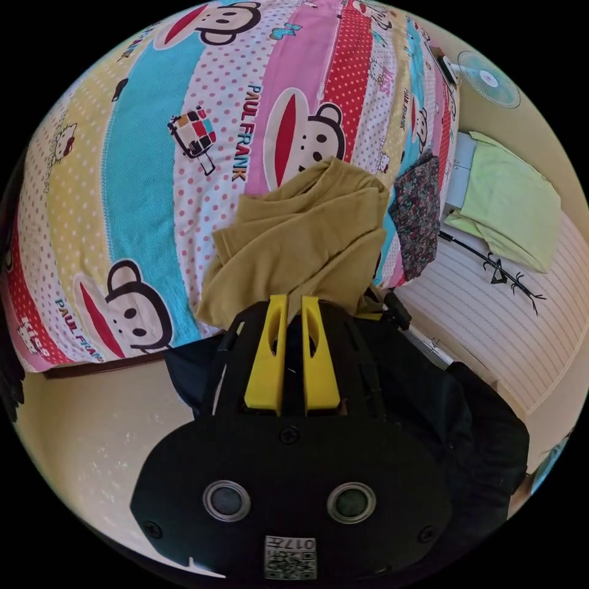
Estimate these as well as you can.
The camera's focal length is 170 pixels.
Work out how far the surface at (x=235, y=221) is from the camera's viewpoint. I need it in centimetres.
Depth: 17.5cm.
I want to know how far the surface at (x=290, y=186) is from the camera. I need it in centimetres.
It's about 18.2cm away.
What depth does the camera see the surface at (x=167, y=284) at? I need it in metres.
Looks like 0.164m.
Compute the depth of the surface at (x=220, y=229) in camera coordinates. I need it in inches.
That's 6.7in.
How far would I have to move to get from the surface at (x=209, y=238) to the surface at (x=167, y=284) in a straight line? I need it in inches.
About 2.8in, straight-line.
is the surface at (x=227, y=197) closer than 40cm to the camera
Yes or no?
Yes
